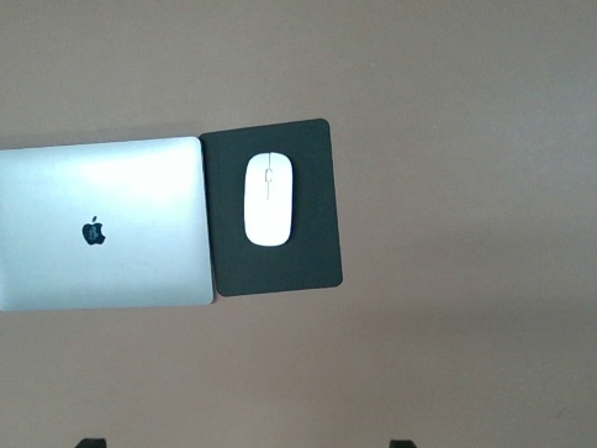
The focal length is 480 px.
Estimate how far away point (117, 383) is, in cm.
66.3
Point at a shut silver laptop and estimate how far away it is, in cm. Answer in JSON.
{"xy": [96, 224], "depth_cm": 61.1}
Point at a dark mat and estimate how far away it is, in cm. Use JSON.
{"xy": [306, 261], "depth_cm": 61.1}
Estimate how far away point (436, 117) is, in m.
0.566
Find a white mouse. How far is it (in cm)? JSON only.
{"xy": [267, 199], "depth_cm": 58.1}
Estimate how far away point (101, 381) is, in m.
0.665
